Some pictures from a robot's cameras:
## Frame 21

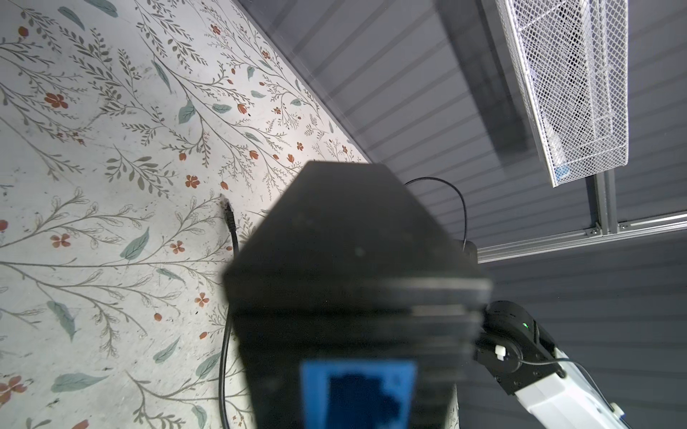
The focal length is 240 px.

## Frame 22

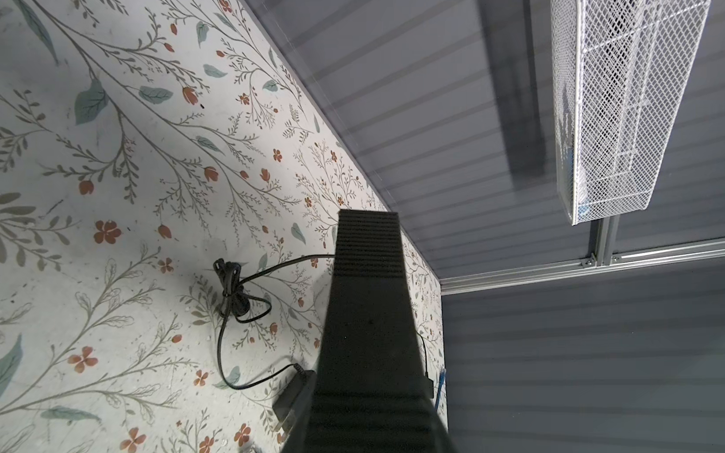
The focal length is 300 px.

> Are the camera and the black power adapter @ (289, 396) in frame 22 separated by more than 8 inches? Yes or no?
Yes
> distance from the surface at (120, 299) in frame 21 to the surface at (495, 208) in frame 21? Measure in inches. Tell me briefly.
Roughly 34.1 inches.
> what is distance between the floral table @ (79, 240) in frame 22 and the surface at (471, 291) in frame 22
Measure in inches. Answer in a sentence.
I'd say 38.7 inches.
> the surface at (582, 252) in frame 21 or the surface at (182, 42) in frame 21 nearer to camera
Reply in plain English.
The surface at (182, 42) in frame 21, by the look of it.
